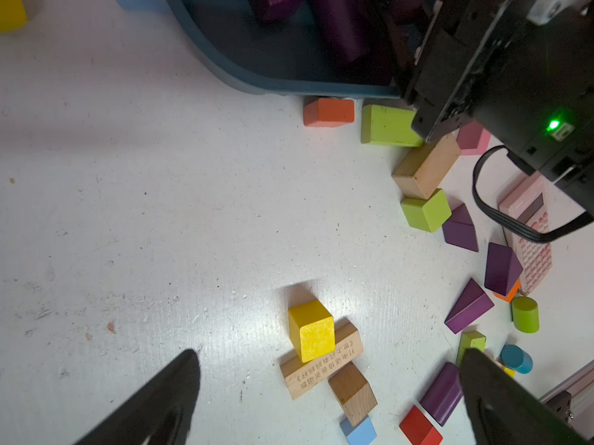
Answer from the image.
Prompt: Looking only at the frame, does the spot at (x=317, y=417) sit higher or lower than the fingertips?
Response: Lower

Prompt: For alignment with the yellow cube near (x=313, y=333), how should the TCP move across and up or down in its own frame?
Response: Left 1.2 cm, down 8.3 cm

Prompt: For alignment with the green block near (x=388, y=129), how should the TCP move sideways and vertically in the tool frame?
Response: Right 5.1 cm, up 4.4 cm

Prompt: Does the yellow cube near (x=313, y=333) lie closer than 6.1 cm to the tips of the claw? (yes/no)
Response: No

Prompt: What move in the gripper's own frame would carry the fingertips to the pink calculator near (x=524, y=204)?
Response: Right 24.3 cm, down 5.4 cm, forward 24.0 cm

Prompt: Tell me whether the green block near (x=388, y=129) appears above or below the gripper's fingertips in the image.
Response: Above

